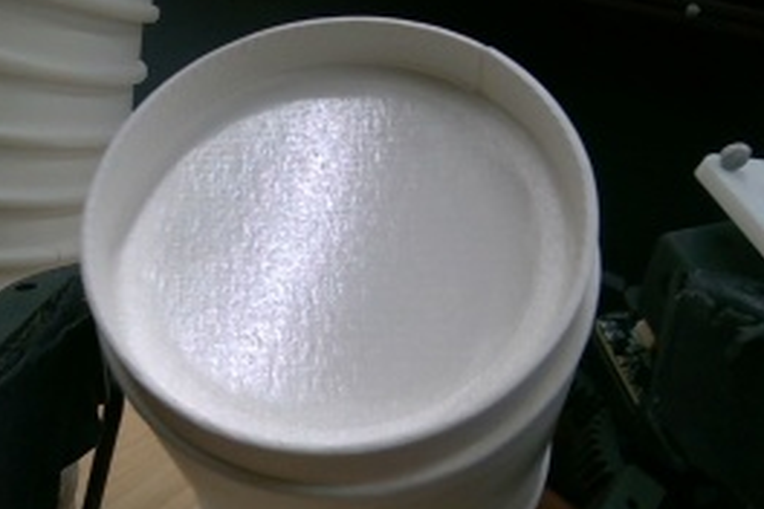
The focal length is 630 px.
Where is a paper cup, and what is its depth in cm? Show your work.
Position in the image: (340, 232)
Edge pixels: (109, 350), (595, 244)
Apparent size = sqrt((595 - 109)^2 + (350 - 244)^2) = 497 px
Actual size ≈ 5.8 cm
Distance = focal length * actual size / apparent size = 630 * 5.8 / 497 = 7.4 cm
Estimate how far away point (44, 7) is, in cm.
12.8
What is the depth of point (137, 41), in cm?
15.9
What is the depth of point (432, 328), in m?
0.075
